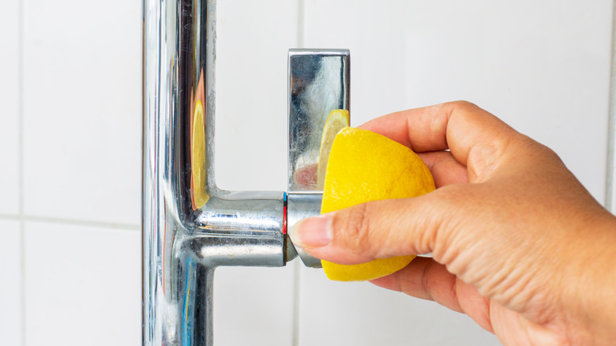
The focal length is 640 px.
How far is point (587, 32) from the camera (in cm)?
36.6
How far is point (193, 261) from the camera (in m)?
0.282
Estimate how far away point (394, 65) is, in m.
0.386
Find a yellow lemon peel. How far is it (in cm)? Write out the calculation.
Location: (369, 182)
Endpoints: (360, 280), (376, 133)
Size in pixels = sqrt((376 - 360)^2 + (280 - 133)^2) = 148 px
Physical size ≈ 6.0 cm
Depth = focal length * physical size / size in pixels = 640 * 6.0 / 148 = 25.9 cm
